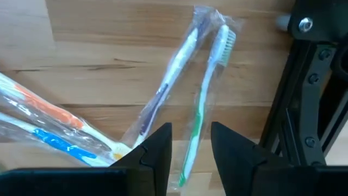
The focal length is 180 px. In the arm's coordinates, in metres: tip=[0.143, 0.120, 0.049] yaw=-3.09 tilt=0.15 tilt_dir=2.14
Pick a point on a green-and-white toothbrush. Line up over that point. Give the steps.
Green-and-white toothbrush: at (202, 103)
Going straight down, the gripper lands at: (183, 84)
Error right in the image: about 0.019 m
Error up in the image: about -0.020 m
Image right, in the arm's axes = (cos(yaw), sin(yaw)) = (cos(-3.09), sin(-3.09)) = (-0.999, -0.052)
Image up, in the arm's axes = (-sin(yaw), cos(yaw)) = (0.052, -0.999)
Move = error right * image right + error up * image up = 0.019 * (-0.999, -0.052) + (-0.020) * (0.052, -0.999) = (-0.020, 0.019) m
Goal = tip + move = (0.143, 0.120) + (-0.020, 0.019) = (0.123, 0.139) m
Distance to move = sqrt((-0.020)^2 + 0.019^2) = 0.028 m
Lined up before moving (within 0.02 m)? 0.028 >= 0.02, so no
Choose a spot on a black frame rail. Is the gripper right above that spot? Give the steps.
Black frame rail: at (304, 109)
Going straight down, the gripper lands at: (183, 84)
Error right in the image: about 0.107 m
Error up in the image: about -0.016 m
Image right, in the arm's axes = (cos(yaw), sin(yaw)) = (cos(-3.09), sin(-3.09)) = (-0.999, -0.052)
Image up, in the arm's axes = (-sin(yaw), cos(yaw)) = (0.052, -0.999)
Move = error right * image right + error up * image up = 0.107 * (-0.999, -0.052) + (-0.016) * (0.052, -0.999) = (-0.108, 0.010) m
Goal = tip + move = (0.143, 0.120) + (-0.108, 0.010) = (0.035, 0.130) m
Distance to move = sqrt((-0.108)^2 + 0.010^2) = 0.108 m
Lined up (within 0.02 m)? 0.108 >= 0.02, so no
